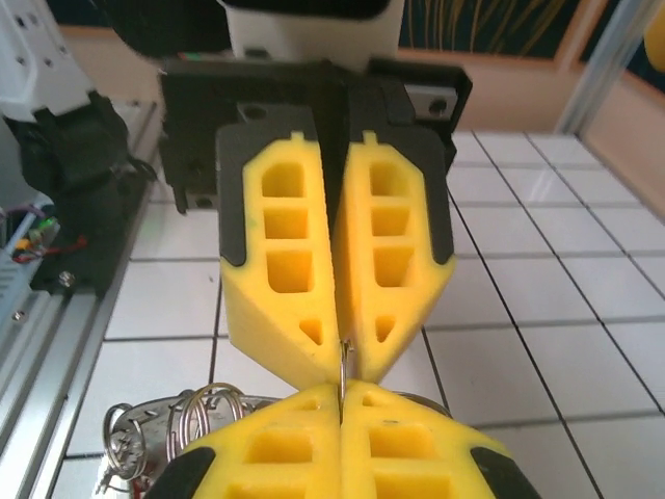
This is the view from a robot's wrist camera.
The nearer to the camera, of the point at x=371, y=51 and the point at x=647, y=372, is the point at x=371, y=51.
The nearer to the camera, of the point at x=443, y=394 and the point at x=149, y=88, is the point at x=443, y=394.
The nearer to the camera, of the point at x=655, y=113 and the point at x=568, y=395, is the point at x=568, y=395.
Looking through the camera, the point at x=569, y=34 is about 67.8 centimeters away.
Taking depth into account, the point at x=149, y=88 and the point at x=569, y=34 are 70.4 centimeters apart.
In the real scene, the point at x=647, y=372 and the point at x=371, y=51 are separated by 43.6 centimeters, point to point.
